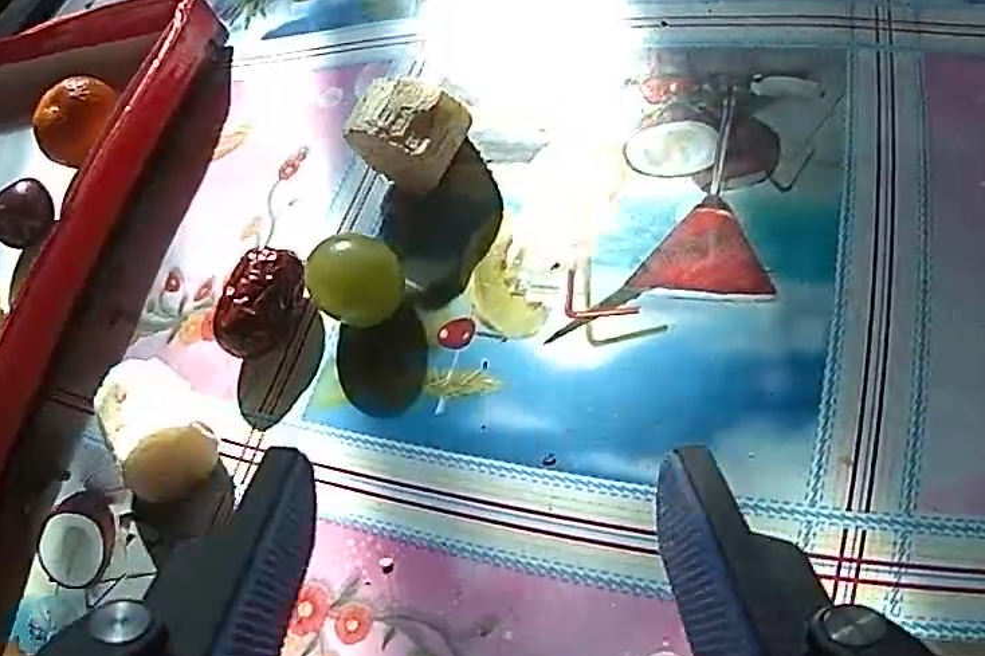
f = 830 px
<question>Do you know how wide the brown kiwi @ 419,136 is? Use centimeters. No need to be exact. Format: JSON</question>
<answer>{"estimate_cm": 3}</answer>
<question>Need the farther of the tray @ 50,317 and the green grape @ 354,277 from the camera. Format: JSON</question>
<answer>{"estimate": "tray"}</answer>
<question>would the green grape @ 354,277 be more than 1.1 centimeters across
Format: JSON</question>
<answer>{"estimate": true}</answer>
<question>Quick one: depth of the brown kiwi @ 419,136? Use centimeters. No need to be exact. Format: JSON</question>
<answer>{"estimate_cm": 21}</answer>
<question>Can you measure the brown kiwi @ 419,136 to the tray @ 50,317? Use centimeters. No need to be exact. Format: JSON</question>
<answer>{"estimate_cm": 13}</answer>
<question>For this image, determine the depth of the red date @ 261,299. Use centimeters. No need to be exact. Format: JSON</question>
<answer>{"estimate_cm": 21}</answer>
